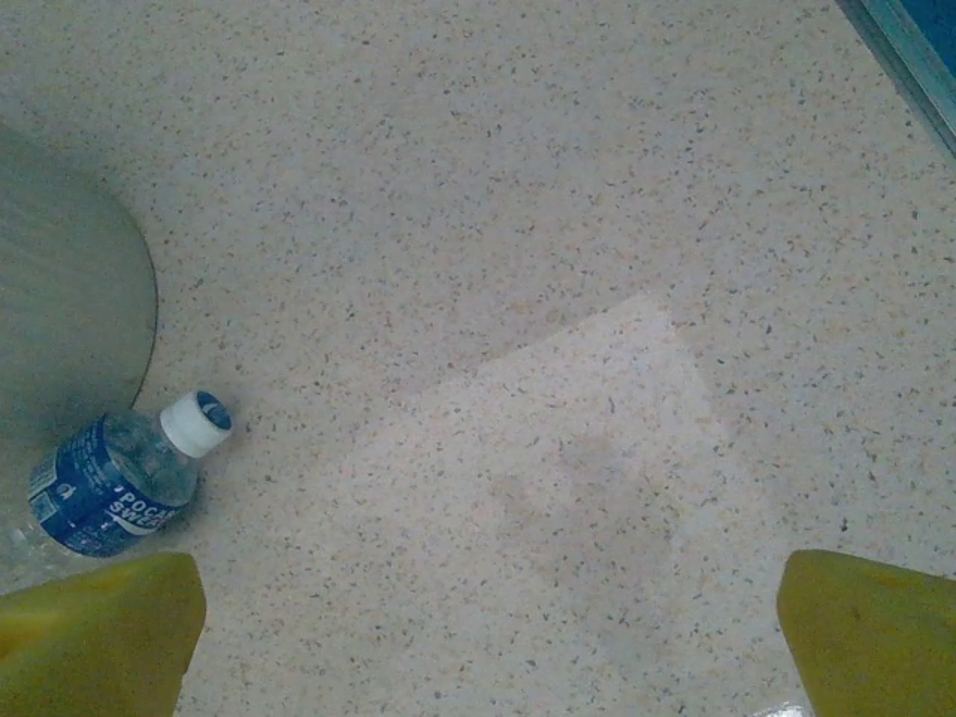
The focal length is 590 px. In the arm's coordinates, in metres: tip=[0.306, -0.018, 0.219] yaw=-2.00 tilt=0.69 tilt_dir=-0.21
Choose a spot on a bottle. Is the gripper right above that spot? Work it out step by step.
Bottle: pixel (117, 478)
Going straight down, the gripper lands at: (559, 518)
Gap right in the image ~ -0.202 m
Gap up in the image ~ 0.020 m
Image right, in the arm's axes = (cos(yaw), sin(yaw)) = (cos(-2.00), sin(-2.00)) = (-0.416, -0.909)
Image up, in the arm's axes = (-sin(yaw), cos(yaw)) = (0.909, -0.416)
Move = gap right * image right + gap up * image up = -0.202 * (-0.416, -0.909) + 0.020 * (0.909, -0.416) = (0.102, 0.175) m
New position = tip + move = (0.306, -0.018) + (0.102, 0.175) = (0.408, 0.157) m
Distance to move = sqrt(0.102**2 + 0.175**2) = 0.203 m
Lined up (within 0.02 m)? 0.203 >= 0.02, so no
